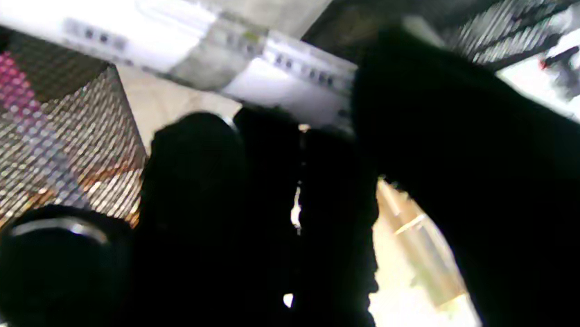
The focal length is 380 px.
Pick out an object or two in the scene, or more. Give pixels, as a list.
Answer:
- red-capped marker [161,38]

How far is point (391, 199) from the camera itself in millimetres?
594

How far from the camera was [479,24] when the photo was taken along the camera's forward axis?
311 mm

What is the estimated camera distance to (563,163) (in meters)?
0.055

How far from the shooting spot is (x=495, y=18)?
0.309 m

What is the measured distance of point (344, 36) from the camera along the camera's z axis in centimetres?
23.6

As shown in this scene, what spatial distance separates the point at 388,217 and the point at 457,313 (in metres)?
0.157

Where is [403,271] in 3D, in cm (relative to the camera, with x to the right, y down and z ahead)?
(15.3, 14.8, 54.8)

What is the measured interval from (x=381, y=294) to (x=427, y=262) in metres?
0.098

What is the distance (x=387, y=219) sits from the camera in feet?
1.888

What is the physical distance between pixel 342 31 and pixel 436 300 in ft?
1.465

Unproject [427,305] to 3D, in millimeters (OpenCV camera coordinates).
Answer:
(184, 193, 543)

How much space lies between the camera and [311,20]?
0.243m

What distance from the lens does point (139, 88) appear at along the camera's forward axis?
23.6 centimetres
